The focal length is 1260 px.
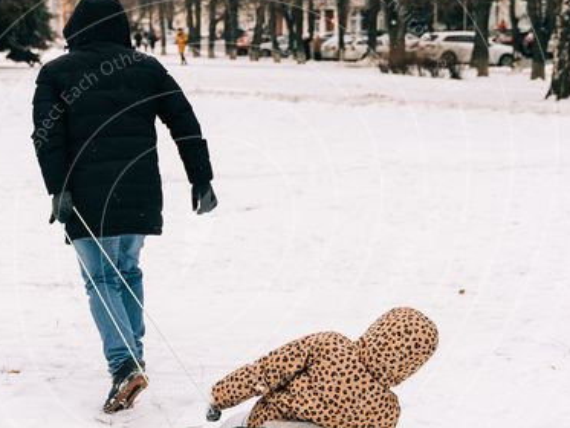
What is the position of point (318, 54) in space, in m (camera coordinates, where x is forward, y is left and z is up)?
(51.28, -1.32, 6.38)

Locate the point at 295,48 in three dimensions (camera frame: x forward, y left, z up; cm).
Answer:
(4393, -35, 569)

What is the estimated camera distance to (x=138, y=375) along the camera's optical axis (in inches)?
248

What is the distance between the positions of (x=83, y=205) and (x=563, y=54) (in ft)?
71.3

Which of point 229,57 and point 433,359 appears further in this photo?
point 229,57

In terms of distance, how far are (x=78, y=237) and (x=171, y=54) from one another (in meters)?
57.6

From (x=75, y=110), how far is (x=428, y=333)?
2.47m

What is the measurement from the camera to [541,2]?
123 ft

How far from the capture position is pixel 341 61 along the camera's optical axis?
141 ft

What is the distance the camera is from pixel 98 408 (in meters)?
6.39

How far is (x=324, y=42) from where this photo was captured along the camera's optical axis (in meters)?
51.8

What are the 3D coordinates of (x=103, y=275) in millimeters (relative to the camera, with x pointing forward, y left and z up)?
(6369, 922, -313)

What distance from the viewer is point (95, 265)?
6346mm

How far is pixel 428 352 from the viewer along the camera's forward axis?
4492 millimetres

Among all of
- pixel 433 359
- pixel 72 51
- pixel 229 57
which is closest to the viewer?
pixel 72 51

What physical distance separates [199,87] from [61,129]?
20277 mm

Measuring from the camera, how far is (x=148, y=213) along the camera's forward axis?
636 cm

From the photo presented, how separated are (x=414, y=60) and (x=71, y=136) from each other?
3047 centimetres

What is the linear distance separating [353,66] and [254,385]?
132 ft

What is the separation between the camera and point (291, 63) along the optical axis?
46643 mm

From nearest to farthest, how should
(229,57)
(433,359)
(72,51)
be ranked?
(72,51)
(433,359)
(229,57)
